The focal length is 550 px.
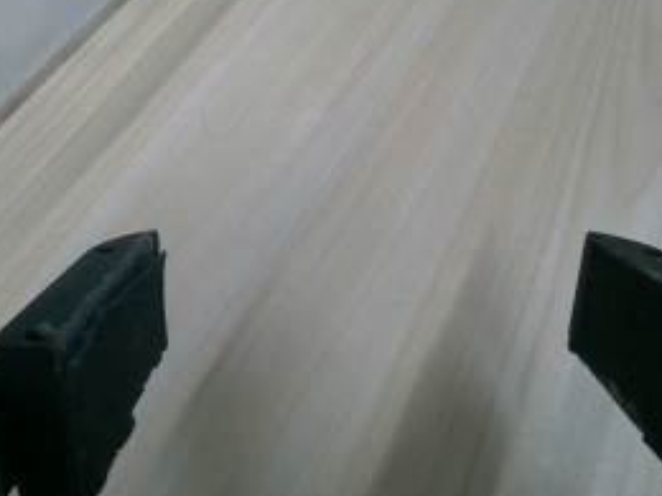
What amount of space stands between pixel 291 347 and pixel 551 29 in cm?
13.2

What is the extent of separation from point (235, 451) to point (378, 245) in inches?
2.27

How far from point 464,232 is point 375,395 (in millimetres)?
47

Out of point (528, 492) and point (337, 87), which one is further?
point (337, 87)

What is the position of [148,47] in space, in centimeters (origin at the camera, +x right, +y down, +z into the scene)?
(-5.4, -6.0, 16.1)

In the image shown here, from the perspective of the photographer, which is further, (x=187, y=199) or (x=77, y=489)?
(x=187, y=199)

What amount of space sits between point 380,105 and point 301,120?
0.023 meters

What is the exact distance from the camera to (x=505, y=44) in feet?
0.561

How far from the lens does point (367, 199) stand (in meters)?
0.143

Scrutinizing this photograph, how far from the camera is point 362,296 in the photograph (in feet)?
0.432

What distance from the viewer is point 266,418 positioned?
0.388 ft

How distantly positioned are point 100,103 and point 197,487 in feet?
0.340

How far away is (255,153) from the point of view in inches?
5.79

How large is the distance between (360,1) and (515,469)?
14.2 cm

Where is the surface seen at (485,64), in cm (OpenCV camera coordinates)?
(4.7, -5.6, 16.7)

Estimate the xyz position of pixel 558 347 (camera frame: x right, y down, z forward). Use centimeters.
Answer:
(5.2, 2.3, 12.9)

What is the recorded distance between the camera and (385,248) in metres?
0.138

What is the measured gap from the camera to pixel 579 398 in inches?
4.88

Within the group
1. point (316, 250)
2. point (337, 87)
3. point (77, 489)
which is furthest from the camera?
point (337, 87)

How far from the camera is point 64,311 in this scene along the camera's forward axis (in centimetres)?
6.8

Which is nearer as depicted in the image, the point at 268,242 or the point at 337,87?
the point at 268,242

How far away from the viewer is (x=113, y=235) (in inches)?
5.28

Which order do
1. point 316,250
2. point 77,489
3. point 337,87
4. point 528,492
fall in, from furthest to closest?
point 337,87
point 316,250
point 528,492
point 77,489
